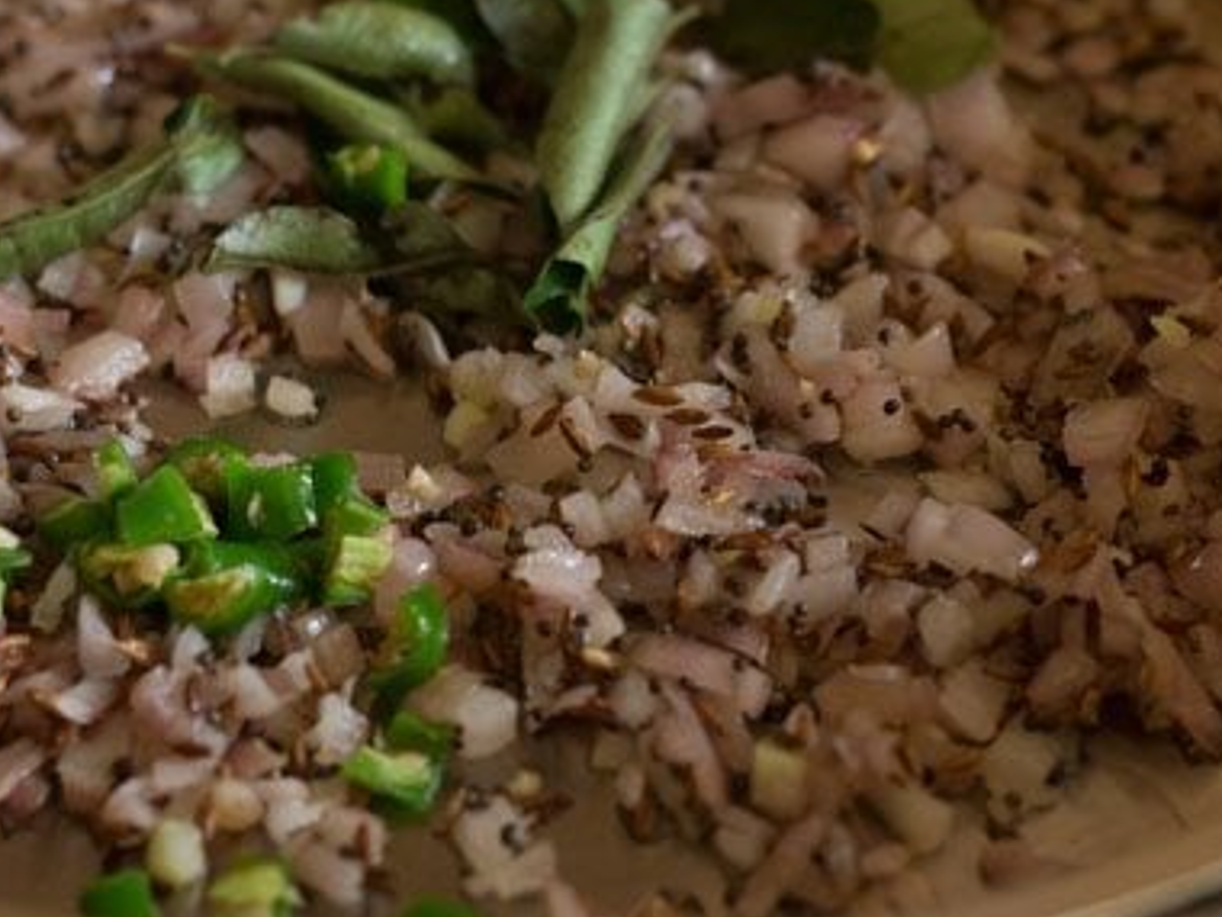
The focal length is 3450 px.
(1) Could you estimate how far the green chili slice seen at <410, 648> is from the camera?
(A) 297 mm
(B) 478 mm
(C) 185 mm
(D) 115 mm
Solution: (A) 297 mm
